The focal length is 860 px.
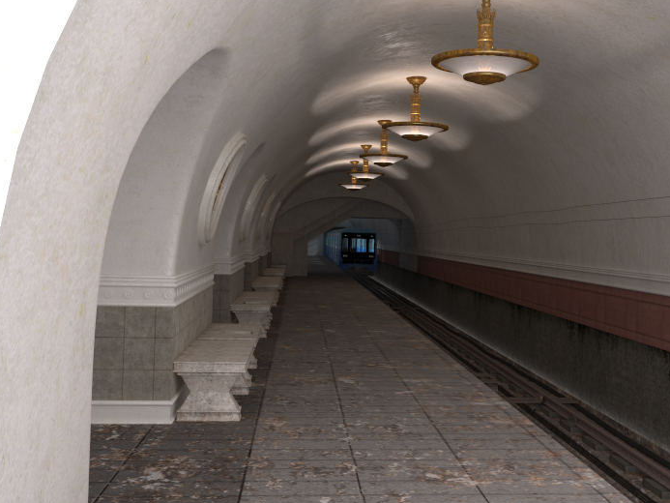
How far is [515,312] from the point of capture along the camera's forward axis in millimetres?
18187

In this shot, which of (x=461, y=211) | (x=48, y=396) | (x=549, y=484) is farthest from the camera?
(x=461, y=211)

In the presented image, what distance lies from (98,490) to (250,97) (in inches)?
156

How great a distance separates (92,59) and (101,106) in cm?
42

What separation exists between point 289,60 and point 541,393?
7.71m

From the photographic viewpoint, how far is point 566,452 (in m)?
6.49

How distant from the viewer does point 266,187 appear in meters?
18.7

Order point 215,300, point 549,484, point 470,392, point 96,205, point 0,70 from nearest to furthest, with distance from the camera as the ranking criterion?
1. point 96,205
2. point 0,70
3. point 549,484
4. point 470,392
5. point 215,300

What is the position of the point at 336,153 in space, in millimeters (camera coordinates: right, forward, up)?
(58, 23673, 2714)

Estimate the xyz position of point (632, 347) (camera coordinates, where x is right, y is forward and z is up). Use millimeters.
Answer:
(4138, 11719, -1342)

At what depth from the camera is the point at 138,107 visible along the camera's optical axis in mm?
4474

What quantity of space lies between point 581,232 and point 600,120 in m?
3.20

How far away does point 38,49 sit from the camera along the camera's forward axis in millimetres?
5281

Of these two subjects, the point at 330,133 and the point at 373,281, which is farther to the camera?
the point at 373,281

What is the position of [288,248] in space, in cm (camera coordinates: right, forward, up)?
(-178, 3351, 14)

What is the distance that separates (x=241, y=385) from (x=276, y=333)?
17.8 feet

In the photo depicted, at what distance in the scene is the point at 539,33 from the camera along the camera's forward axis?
30.2 ft

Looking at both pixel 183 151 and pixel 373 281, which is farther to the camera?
pixel 373 281

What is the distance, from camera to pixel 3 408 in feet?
10.6

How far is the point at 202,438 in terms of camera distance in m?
6.82

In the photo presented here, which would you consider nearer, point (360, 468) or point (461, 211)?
point (360, 468)

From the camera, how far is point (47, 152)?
130 inches

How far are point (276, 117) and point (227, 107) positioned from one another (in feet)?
11.6
